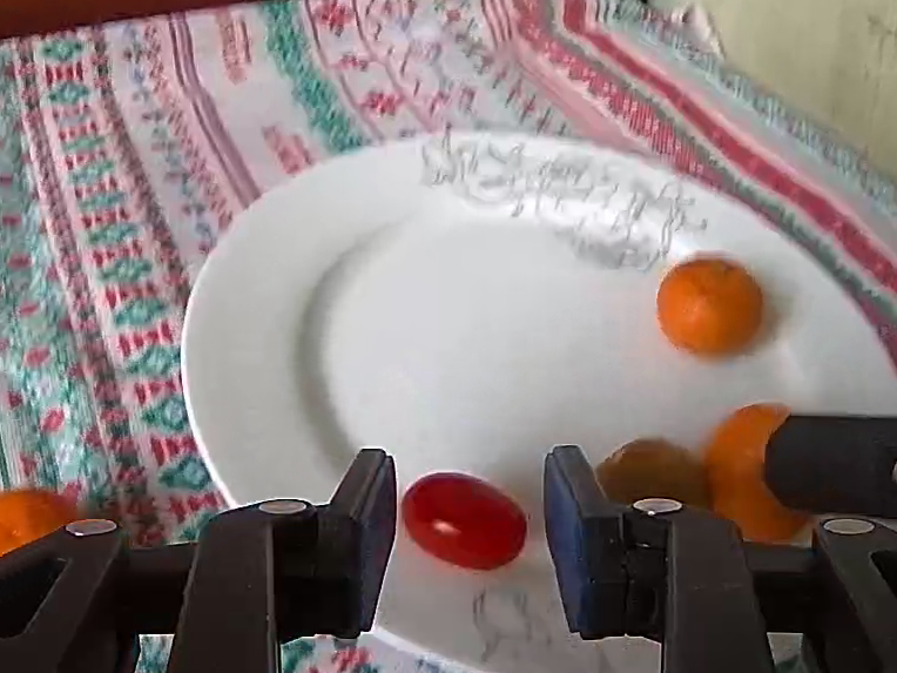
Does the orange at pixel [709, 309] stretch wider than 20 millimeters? yep
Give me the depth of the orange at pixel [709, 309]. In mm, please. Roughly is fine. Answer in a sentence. That's 241 millimeters.
